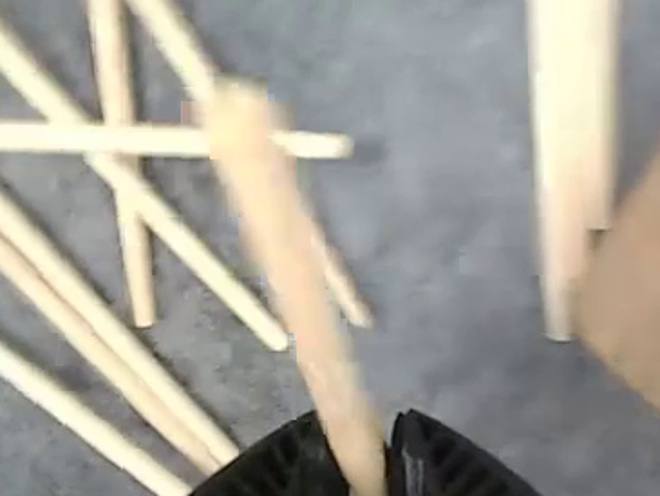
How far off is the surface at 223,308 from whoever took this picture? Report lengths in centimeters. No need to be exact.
roughly 20 centimeters
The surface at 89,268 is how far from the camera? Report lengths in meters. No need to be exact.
roughly 0.20 meters
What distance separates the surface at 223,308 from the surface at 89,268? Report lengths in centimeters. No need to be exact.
roughly 3 centimeters
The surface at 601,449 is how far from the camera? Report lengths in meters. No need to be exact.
roughly 0.22 meters
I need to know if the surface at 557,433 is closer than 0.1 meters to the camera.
no
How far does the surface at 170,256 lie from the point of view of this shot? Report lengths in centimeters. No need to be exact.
roughly 20 centimeters
